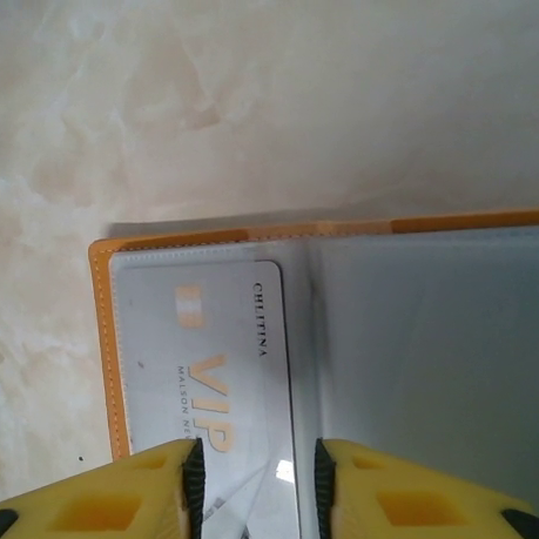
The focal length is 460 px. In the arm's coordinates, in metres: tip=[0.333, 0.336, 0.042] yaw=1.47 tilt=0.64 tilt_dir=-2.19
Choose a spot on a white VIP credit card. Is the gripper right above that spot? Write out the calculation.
White VIP credit card: pixel (234, 364)
Where the gripper would land: (304, 425)
Error right in the picture ≈ -0.020 m
Error up in the picture ≈ 0.012 m
Picture right, in the arm's axes = (cos(yaw), sin(yaw)) = (cos(1.47), sin(1.47)) = (0.101, 0.995)
Picture up, in the arm's axes = (-sin(yaw), cos(yaw)) = (-0.995, 0.101)
Move = error right × picture right + error up × picture up = -0.020 × (0.101, 0.995) + 0.012 × (-0.995, 0.101) = (-0.014, -0.019) m
Target = tip + move = (0.333, 0.336) + (-0.014, -0.019) = (0.319, 0.317) m
Distance to move = √((-0.014)² + (-0.019)²) = 0.024 m
Lined up (within 0.02 m)? 0.024 ≥ 0.02, so no
